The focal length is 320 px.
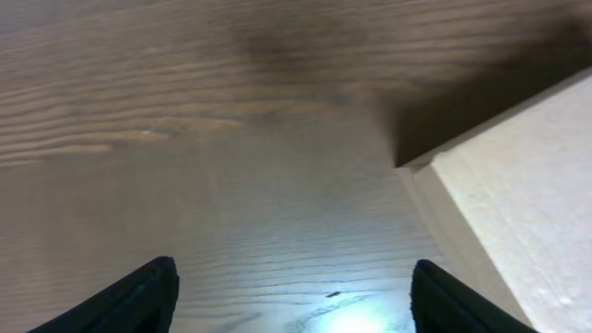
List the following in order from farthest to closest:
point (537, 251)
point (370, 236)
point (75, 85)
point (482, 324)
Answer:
point (75, 85), point (370, 236), point (537, 251), point (482, 324)

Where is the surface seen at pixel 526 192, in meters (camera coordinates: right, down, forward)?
(0.145, 0.016, 0.200)

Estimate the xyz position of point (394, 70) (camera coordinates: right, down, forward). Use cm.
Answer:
(9.6, -9.4, 31.0)

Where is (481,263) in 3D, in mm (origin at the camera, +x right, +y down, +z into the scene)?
(125, 66, 215)

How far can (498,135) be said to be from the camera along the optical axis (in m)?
0.203

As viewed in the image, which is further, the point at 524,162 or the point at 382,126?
the point at 382,126

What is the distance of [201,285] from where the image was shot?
12.12 inches

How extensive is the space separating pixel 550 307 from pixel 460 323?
18.1 centimetres

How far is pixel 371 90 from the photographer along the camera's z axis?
0.310 metres

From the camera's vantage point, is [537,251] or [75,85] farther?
[75,85]

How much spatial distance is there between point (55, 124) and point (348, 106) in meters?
0.303

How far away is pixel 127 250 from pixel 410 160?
290mm

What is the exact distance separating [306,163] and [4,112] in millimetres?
324

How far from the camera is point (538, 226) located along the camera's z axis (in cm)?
19.8

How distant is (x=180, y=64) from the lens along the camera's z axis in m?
0.321

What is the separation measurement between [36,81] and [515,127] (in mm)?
438

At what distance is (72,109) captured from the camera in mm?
325

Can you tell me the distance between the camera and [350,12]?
12.40 inches

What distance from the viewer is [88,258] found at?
0.315 metres

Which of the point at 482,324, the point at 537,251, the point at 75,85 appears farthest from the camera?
the point at 75,85

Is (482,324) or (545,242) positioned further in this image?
(545,242)

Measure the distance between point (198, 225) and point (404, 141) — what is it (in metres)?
0.215

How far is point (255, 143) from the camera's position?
31.3cm
